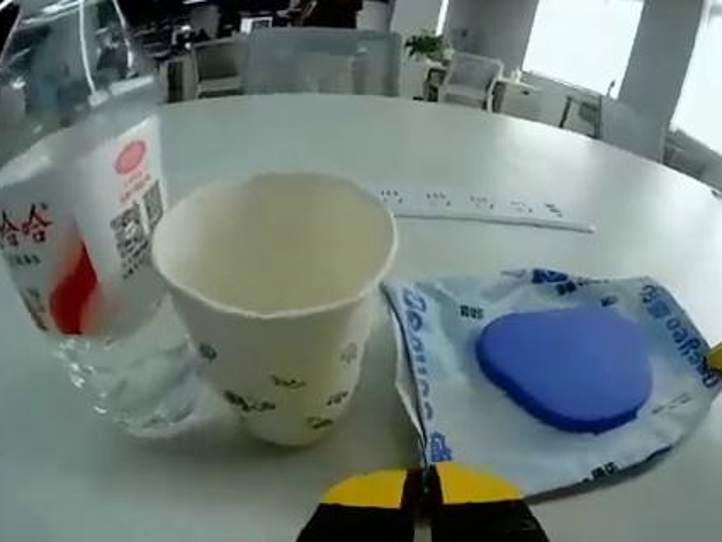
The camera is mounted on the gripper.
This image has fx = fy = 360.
the spot at (527, 143) camera depth: 0.563 m
the spot at (209, 129) distance from lens: 0.477 m
the spot at (644, 369) z-depth: 0.142 m
d(the spot at (146, 510), the spot at (209, 129)): 0.506 m
